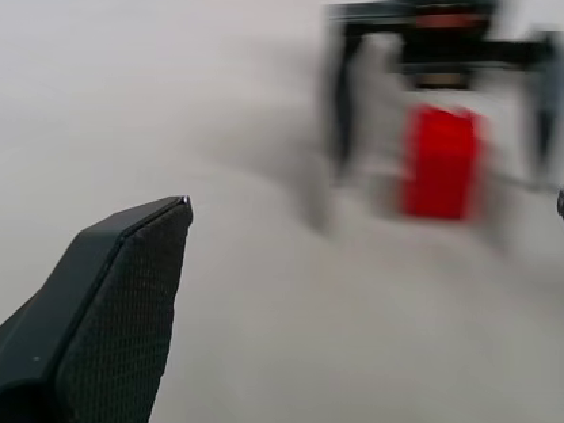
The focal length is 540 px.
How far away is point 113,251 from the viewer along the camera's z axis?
7.5cm

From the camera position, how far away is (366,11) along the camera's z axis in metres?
0.23

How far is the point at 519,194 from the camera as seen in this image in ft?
0.79

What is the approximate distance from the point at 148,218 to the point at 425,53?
0.612 feet

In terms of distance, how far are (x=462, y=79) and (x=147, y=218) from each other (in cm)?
20.1

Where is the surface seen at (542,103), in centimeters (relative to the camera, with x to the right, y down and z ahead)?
(11.5, -4.8, 22.4)

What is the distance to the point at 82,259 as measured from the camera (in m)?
0.07

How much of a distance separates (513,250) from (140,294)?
17.9 cm

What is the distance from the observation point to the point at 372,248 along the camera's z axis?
22.3cm

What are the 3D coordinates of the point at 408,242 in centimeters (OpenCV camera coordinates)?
(5.4, 1.3, 22.5)

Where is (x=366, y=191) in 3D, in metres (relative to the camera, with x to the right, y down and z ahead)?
(0.040, -0.009, 0.250)

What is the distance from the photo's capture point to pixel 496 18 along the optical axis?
0.22 metres

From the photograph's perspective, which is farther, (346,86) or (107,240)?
(346,86)

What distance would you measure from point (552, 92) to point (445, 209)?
2.79 inches

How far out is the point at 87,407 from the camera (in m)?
0.07

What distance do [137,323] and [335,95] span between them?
0.574 feet

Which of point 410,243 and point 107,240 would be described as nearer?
point 107,240

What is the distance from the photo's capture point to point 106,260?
73 millimetres

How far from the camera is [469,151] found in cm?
20.5
